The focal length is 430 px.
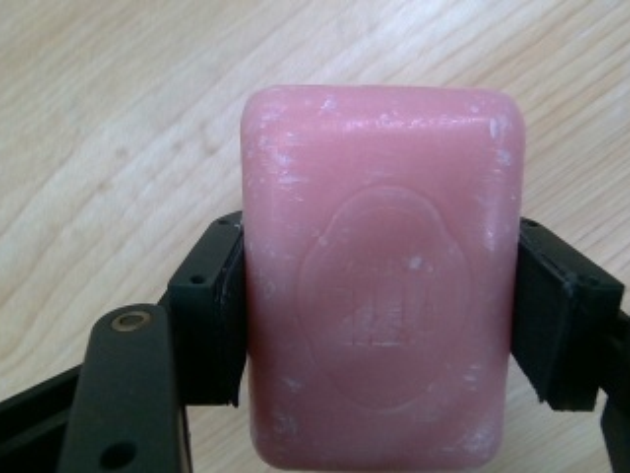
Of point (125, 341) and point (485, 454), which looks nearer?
point (125, 341)

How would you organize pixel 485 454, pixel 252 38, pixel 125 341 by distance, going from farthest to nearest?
pixel 252 38 > pixel 485 454 > pixel 125 341

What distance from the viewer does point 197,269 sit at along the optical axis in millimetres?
79

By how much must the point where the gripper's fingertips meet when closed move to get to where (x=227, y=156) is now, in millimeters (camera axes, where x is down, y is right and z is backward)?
(-31, -41, -21)

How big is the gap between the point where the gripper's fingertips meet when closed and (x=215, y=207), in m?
0.05

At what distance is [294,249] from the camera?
0.08 metres

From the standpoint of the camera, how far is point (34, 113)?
0.14 meters

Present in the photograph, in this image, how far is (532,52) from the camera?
0.420 feet

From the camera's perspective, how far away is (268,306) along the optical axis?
0.08 m

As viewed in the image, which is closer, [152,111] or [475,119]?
[475,119]

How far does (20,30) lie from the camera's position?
0.13 m

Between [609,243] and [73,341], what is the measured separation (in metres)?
0.18

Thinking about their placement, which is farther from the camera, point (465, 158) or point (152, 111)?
point (152, 111)

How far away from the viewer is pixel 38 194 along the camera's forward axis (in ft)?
0.45

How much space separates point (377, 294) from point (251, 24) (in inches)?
3.74

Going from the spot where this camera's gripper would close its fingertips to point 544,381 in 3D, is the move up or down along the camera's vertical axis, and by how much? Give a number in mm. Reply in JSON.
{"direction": "down", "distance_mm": 20}

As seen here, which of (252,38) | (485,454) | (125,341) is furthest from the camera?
(252,38)

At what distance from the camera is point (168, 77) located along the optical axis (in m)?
0.13

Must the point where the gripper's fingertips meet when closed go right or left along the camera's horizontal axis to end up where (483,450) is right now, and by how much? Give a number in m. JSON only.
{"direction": "right", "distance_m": 0.021}

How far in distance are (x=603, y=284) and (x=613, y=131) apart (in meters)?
0.09

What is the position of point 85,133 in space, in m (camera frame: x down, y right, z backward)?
(-0.032, -0.072, -0.134)

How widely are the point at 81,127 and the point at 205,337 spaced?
9.5cm

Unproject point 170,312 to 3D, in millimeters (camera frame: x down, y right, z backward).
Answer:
(13, -25, -74)

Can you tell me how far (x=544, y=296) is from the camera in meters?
0.08

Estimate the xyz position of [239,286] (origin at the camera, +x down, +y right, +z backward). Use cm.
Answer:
(1.0, -1.5, -8.4)

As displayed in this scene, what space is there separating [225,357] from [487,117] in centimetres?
6.4
